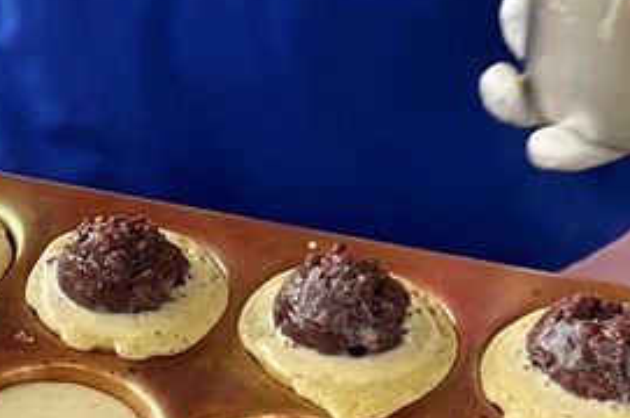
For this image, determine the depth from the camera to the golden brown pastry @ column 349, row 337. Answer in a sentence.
The camera is 842 mm from the golden brown pastry @ column 349, row 337.
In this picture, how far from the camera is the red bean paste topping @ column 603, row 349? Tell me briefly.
It's roughly 826 mm from the lens.
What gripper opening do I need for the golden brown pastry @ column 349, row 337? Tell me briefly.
It's about 73 mm across.
